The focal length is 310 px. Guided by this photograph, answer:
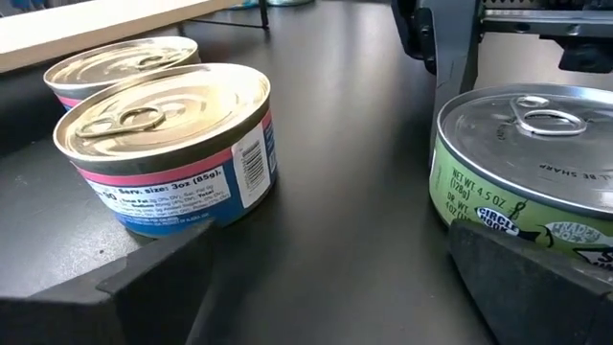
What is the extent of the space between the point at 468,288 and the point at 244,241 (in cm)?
8.0

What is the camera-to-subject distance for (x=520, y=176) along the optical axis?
9.1 centimetres

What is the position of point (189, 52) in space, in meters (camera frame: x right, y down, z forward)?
(-0.076, -0.078, 0.195)

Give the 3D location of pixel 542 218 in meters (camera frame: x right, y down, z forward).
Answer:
(0.066, 0.012, 0.087)

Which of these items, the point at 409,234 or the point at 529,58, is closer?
the point at 409,234

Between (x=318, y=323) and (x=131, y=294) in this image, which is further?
(x=318, y=323)

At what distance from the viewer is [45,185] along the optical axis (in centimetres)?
16.5

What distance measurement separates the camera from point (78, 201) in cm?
15.1

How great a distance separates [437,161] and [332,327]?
0.231ft

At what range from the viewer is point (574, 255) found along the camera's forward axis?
8.7 cm

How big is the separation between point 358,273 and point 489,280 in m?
0.04

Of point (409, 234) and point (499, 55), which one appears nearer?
point (409, 234)

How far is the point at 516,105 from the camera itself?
12.3 centimetres

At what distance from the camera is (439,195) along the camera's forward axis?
0.12 m

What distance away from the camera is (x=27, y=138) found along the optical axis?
0.694 ft

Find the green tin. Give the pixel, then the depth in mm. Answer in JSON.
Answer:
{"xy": [536, 164], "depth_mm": 95}

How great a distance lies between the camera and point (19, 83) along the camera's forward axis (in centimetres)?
31.1

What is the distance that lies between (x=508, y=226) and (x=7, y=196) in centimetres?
22.8
